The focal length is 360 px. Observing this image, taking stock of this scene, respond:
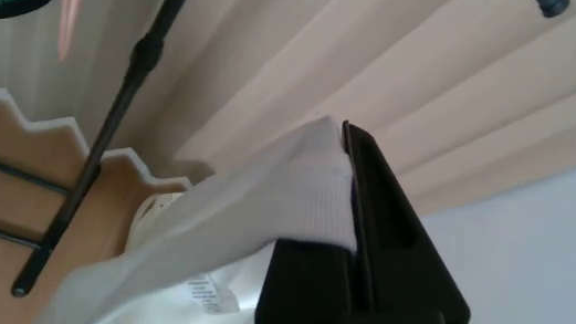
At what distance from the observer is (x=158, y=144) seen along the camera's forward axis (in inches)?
48.02

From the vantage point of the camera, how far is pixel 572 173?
895mm

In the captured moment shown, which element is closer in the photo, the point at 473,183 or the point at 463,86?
the point at 463,86

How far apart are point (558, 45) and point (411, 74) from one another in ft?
0.872

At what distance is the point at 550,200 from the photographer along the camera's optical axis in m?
0.918

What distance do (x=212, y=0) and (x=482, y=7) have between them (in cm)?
49.9

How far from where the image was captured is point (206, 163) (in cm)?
125.5

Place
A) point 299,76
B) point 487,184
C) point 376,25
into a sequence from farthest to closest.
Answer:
point 487,184 → point 299,76 → point 376,25

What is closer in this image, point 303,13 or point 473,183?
point 303,13

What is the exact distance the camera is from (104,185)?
1.208 meters

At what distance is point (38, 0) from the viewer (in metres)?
0.635

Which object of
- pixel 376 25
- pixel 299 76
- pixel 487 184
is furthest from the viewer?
pixel 487 184

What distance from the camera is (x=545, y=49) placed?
24.76 inches

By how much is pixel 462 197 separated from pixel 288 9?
801mm

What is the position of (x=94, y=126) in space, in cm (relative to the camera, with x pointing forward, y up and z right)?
(119.9, 11.5, -62.0)

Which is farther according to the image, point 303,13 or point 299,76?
point 299,76

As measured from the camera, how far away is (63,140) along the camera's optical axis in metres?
1.187

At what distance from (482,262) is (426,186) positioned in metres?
0.268

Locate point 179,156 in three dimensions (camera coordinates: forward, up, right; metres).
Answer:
(1.250, 0.020, -0.364)

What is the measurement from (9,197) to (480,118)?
4.133ft

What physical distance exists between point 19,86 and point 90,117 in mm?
197

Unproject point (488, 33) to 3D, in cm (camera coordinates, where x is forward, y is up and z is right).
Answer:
(62.7, 23.4, 36.5)

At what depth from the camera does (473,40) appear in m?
0.645
